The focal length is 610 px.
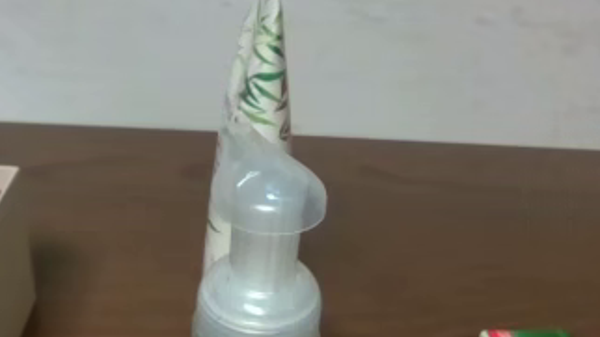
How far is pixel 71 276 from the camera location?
388mm

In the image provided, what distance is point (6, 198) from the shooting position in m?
0.305

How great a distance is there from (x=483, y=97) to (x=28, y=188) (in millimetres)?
441

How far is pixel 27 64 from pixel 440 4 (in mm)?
391

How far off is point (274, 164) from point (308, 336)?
5.5 cm

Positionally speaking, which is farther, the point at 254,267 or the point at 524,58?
the point at 524,58

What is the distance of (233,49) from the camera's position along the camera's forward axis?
0.578 metres

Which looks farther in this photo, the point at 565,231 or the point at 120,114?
the point at 120,114

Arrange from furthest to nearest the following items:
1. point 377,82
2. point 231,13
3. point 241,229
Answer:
point 377,82 > point 231,13 > point 241,229

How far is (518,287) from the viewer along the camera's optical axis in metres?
0.433

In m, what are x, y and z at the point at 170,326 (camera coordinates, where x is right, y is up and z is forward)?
(-0.078, -0.096, 0.357)

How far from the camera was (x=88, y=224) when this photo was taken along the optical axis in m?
0.444

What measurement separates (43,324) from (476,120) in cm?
46.8

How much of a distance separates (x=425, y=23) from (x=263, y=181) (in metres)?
0.455

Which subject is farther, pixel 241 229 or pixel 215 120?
pixel 215 120

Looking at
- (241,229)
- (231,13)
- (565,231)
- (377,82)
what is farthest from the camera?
(377,82)

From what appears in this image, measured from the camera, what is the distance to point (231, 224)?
17.8 cm

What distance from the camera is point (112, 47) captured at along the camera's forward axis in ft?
1.849

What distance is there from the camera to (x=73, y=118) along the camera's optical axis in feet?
1.943

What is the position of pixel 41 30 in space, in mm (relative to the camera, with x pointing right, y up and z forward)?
(-235, 126, 549)

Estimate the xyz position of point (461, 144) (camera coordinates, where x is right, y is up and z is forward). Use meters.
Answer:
(0.170, 0.025, 0.652)

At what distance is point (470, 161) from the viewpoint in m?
0.616

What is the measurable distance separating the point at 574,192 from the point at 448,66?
171mm
